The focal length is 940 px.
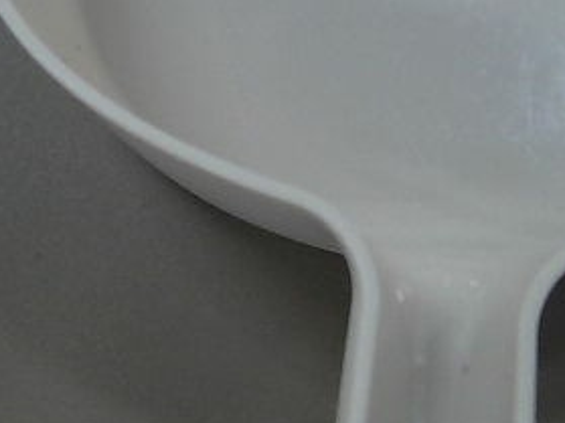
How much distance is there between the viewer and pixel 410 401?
6.44 inches

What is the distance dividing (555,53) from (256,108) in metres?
0.074

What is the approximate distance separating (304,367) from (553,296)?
60mm

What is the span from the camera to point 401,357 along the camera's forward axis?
165 mm

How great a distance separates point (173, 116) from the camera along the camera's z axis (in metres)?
0.229

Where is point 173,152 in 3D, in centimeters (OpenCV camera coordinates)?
(-1.9, -1.0, 16.1)

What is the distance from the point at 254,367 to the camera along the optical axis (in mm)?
216

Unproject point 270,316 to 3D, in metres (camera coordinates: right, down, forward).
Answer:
(-0.003, 0.025, 0.219)

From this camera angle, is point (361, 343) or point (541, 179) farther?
point (541, 179)

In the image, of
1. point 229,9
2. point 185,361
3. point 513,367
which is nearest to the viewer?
point 513,367

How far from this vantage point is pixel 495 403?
15.7cm

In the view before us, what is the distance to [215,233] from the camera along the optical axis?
225mm

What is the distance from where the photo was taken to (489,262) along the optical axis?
0.184 metres

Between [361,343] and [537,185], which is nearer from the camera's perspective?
[361,343]

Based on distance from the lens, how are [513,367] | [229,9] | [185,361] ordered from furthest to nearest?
[229,9]
[185,361]
[513,367]

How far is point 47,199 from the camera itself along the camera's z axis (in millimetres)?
227

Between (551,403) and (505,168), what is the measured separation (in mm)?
56

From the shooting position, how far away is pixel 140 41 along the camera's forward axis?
0.768 ft

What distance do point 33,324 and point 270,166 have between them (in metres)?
0.067

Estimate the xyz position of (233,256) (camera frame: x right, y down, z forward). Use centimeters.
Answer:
(-1.2, 1.1, 22.3)

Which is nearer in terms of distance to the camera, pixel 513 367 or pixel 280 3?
pixel 513 367

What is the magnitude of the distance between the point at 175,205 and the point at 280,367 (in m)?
0.046
